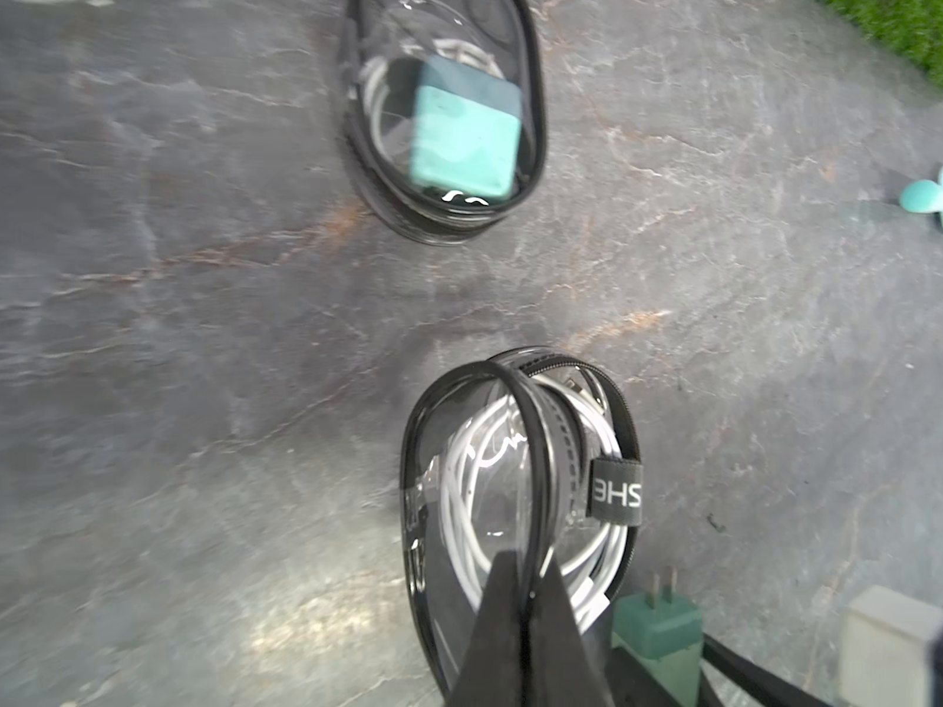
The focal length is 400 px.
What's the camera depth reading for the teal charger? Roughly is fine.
6 in.
